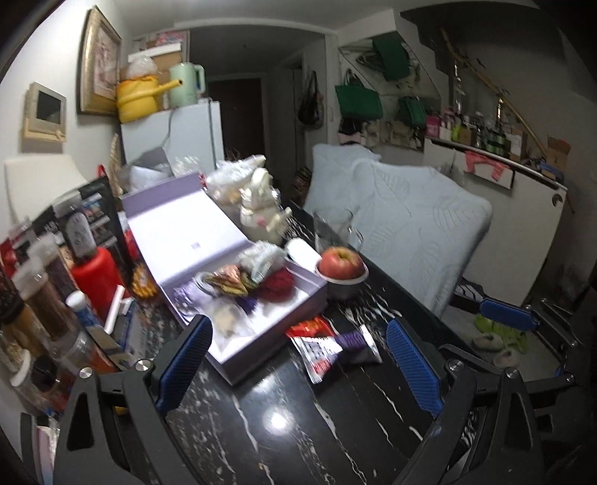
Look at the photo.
From the viewpoint of this photo, the spot at (455,360) is 3 inches away.
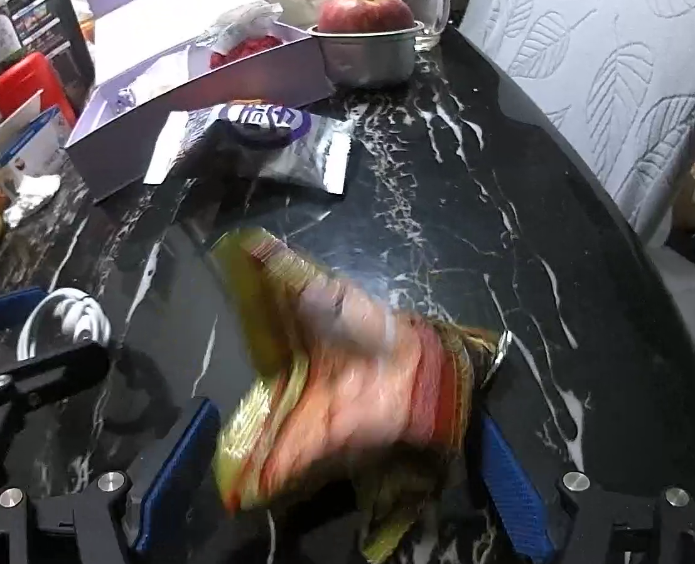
From the viewpoint of this photo, the spot at (486,180) is 8 inches away.
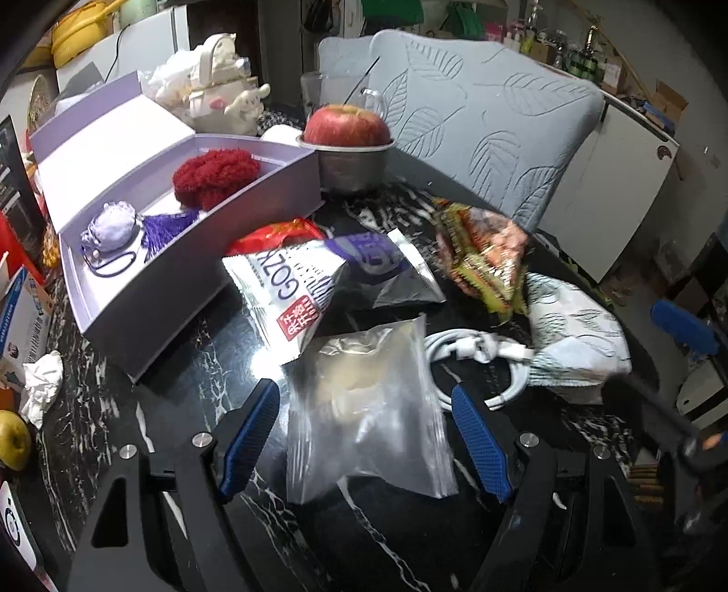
From the viewpoint of this photo, the spot at (298,275) is 5 inches away.
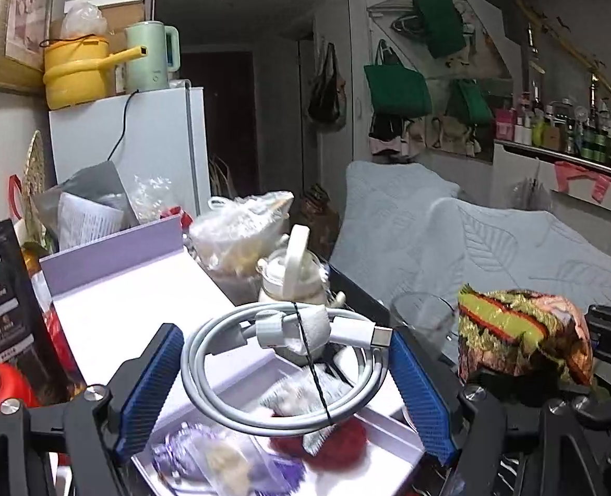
From the viewpoint of this photo, the spot at (275,186) is 148 inches away.
